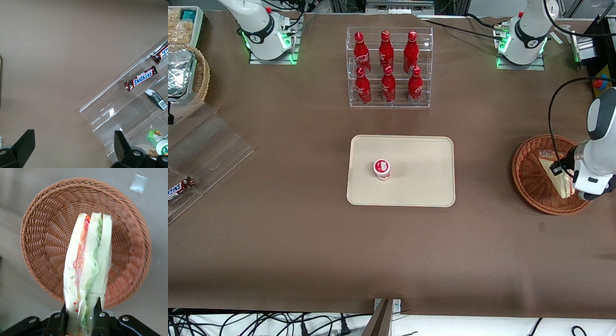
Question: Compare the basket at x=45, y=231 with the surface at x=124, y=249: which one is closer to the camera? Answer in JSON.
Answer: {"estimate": "surface at x=124, y=249"}

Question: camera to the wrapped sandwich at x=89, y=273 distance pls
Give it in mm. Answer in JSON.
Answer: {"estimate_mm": 140}

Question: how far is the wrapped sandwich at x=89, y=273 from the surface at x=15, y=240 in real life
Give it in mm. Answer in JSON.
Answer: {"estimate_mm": 341}

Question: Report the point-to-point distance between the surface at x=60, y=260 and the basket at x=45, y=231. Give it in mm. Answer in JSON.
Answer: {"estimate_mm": 85}

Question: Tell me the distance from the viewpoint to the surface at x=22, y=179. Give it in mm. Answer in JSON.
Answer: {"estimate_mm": 347}

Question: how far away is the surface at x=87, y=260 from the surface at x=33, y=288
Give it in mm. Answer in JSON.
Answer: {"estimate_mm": 358}

